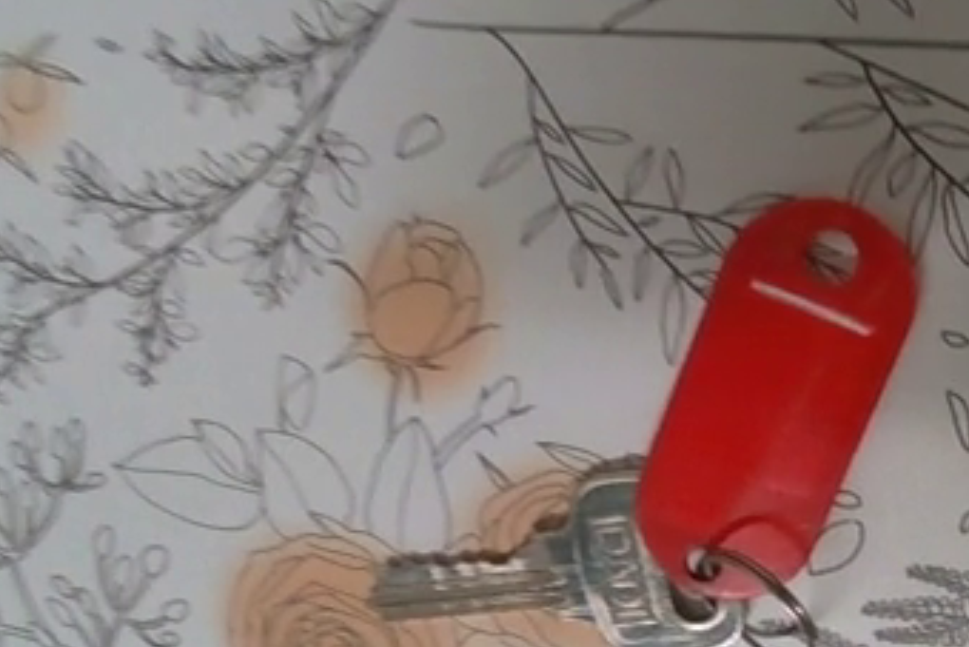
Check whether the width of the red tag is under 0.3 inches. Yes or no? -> no
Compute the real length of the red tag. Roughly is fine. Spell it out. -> two inches
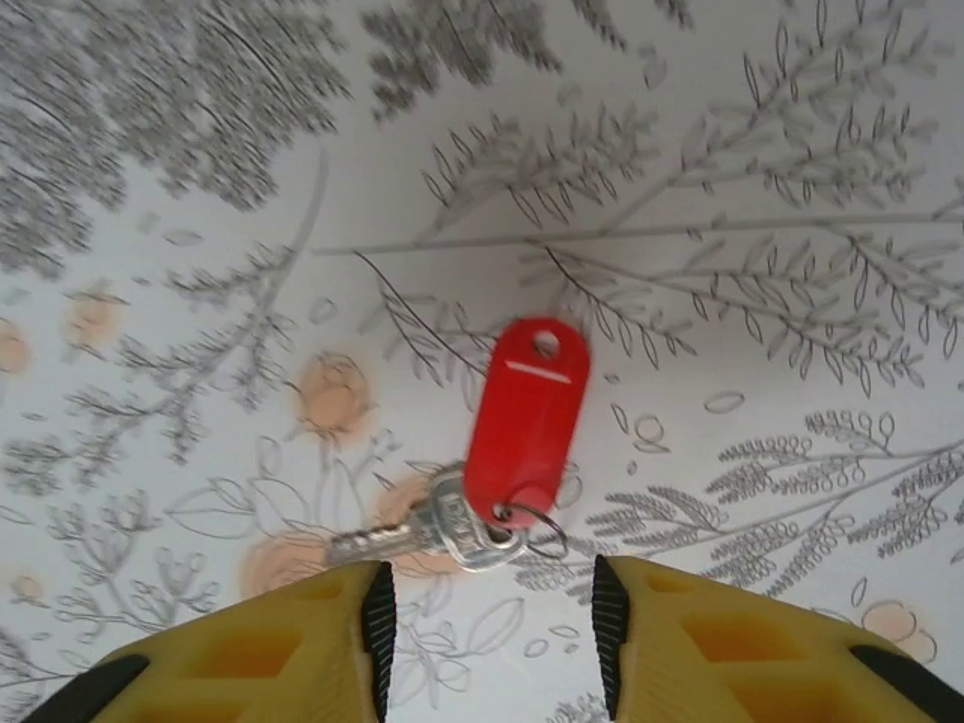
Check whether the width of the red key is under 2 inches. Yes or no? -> yes
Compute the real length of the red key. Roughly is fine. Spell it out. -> two inches
